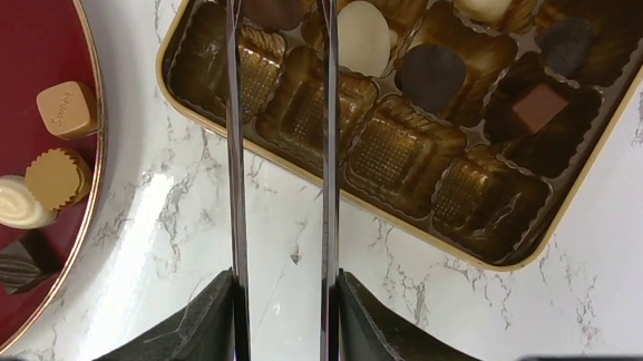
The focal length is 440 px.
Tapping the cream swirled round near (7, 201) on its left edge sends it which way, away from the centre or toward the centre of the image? Toward the centre
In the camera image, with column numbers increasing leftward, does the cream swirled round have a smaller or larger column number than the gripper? Larger
